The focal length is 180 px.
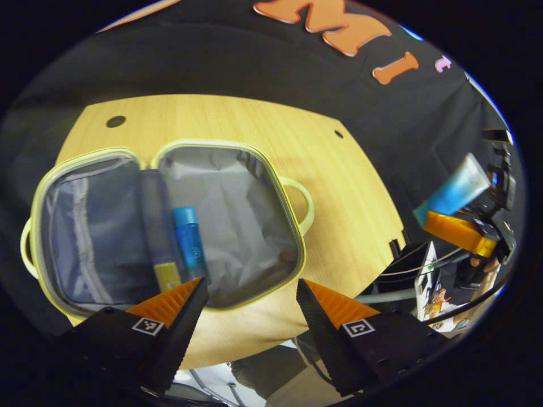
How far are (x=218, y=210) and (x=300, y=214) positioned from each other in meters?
0.197

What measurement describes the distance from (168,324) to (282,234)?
295mm

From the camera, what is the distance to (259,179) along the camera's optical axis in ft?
1.318

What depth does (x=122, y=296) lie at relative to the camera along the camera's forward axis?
15.8cm

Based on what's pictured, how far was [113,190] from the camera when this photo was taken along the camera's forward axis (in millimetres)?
205

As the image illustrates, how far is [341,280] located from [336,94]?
779 mm

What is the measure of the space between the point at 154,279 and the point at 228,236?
6.83 inches

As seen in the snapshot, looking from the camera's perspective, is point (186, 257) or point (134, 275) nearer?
point (134, 275)

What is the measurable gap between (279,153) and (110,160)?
1.449 feet

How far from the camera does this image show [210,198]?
35.7cm

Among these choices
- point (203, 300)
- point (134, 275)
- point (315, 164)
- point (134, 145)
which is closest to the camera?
point (203, 300)

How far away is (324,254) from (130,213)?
0.423 m

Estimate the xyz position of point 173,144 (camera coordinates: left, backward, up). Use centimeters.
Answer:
(18.4, -29.3, 13.1)

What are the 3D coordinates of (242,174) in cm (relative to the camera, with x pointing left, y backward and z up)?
(6.6, -41.2, 7.7)

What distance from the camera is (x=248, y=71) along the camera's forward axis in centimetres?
42.3

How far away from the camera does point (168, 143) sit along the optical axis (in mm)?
373

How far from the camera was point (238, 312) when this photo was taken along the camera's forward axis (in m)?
0.281

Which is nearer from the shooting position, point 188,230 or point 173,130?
point 188,230

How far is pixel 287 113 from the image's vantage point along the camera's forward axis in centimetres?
66.8

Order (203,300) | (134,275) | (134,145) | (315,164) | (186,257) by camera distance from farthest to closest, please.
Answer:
1. (315,164)
2. (134,145)
3. (186,257)
4. (134,275)
5. (203,300)

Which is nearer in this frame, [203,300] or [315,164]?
[203,300]

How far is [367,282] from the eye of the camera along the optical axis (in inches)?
17.94

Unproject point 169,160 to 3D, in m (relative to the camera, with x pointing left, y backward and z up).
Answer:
(0.201, -0.311, 0.100)
